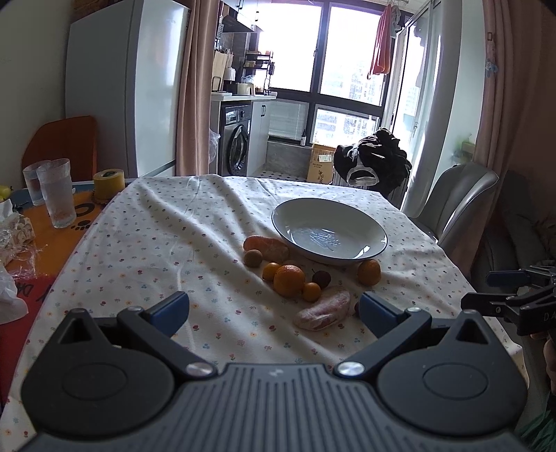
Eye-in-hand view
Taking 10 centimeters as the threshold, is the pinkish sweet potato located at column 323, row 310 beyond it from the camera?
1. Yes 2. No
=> 1
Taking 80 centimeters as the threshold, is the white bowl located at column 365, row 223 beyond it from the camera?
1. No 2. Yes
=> 1
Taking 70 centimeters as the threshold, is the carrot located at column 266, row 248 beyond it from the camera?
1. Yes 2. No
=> 2
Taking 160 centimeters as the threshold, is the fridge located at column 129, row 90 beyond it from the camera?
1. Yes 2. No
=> 2
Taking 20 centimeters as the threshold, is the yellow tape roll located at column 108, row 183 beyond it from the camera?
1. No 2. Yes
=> 2
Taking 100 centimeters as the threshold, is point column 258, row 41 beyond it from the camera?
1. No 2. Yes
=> 2
